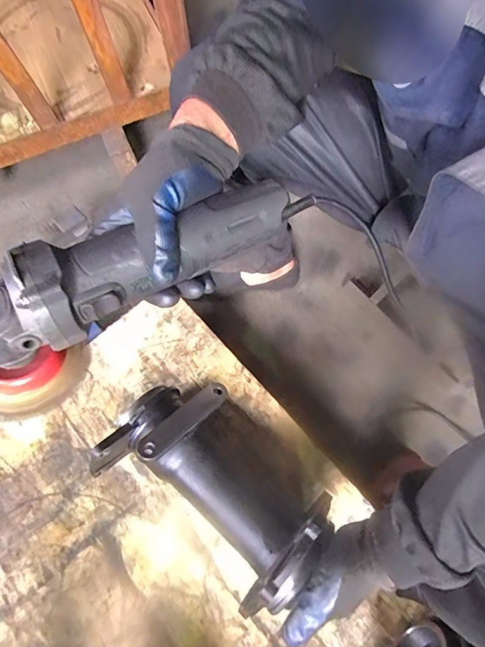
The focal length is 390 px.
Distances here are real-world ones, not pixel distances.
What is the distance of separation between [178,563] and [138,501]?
102 mm

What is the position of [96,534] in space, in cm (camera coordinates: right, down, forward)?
(-20.7, 30.0, 55.9)

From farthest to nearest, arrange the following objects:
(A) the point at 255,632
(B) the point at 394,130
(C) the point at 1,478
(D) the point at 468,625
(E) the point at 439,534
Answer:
(C) the point at 1,478
(A) the point at 255,632
(D) the point at 468,625
(E) the point at 439,534
(B) the point at 394,130

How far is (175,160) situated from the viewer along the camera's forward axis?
28.8 cm

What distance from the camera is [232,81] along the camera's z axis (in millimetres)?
317

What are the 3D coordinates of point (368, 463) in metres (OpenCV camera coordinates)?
(0.235, 0.261, 0.736)

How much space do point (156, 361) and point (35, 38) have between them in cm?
79.7

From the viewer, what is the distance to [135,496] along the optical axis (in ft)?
1.907

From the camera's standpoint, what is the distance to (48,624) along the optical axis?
528mm

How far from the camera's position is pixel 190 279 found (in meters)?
0.335

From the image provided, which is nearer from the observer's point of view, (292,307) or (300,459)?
(300,459)

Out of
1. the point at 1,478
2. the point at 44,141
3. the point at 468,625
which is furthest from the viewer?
the point at 44,141

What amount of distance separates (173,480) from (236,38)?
1.578 feet

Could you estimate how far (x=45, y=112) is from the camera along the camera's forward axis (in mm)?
737

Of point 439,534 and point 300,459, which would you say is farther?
point 300,459

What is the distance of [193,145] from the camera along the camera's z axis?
0.997ft

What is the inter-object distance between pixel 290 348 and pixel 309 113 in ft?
1.463

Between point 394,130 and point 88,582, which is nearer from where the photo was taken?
point 394,130

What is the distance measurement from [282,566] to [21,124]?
0.900 m

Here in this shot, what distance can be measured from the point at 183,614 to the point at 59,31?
1.158 meters

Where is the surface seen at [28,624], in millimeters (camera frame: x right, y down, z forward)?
(-288, 404, 530)

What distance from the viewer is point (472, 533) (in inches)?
13.42

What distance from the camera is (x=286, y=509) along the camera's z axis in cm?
55.4
